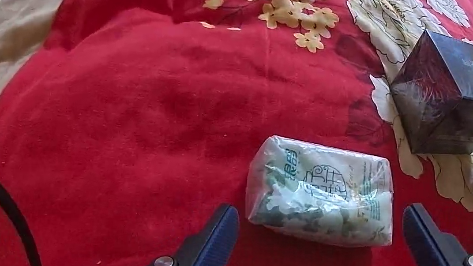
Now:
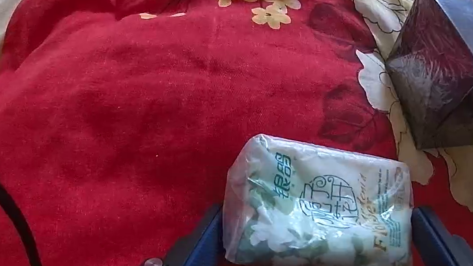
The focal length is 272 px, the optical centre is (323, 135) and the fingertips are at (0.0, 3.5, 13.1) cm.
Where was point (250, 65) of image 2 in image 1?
[297, 77]
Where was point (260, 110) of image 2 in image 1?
[305, 110]
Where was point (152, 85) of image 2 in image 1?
[221, 82]
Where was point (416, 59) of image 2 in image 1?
[415, 85]
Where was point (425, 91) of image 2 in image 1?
[420, 108]
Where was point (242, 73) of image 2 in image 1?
[291, 82]
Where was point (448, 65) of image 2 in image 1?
[438, 90]
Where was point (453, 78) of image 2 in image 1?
[442, 100]
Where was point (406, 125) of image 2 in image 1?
[404, 134]
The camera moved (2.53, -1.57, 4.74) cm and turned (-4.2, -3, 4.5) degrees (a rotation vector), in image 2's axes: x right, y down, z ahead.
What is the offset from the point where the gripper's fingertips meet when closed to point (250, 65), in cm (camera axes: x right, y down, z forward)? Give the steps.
Match in image 1: (297, 77)
Lens distortion: small
With the camera's turn undone = (297, 77) rotated by (4.2, 3, -4.5) degrees = (306, 58)
Shift in x = 306 - 250 = 56 px
Pixels from centre = 306 - 323 = -17 px
Depth = (focal length · move right - pixels from centre · move ahead) / shift = (272 · 2.53 - (-17) · 4.74) / 56 = (688.16 - (-80.58)) / 56 = 768.74 / 56 = 13.7 cm
Right of the camera ≈ -3.8 cm
Down from the camera ≈ -3.8 cm
Offset = (right, down, depth) - fingertips = (-3.8, -3.8, 13.7) - (0.0, 3.5, 13.1) = (-3.8, -7.3, 0.6) cm
Between the fingers? no
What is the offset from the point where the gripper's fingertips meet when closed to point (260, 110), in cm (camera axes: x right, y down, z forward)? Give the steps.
Match in image 1: (305, 110)
Lens distortion: small
With the camera's turn undone = (305, 110) rotated by (4.2, 3, -4.5) degrees = (316, 91)
Shift in x = 316 - 260 = 56 px
Pixels from centre = 316 - 323 = -7 px
Depth = (focal length · move right - pixels from centre · move ahead) / shift = (272 · 2.53 - (-7) · 4.74) / 56 = (688.16 - (-33.18)) / 56 = 721.34 / 56 = 12.9 cm
Right of the camera = (x - centre x) · depth / focal length = (260 - 323) · 12.9 / 272 = -3.0 cm
Down from the camera = (y - centre y) · depth / focal length = (110 - 135) · 12.9 / 272 = -1.2 cm
Offset = (right, down, depth) - fingertips = (-3.0, -1.2, 12.9) - (0.0, 3.5, 13.1) = (-3.0, -4.7, -0.2) cm
Between the fingers? no
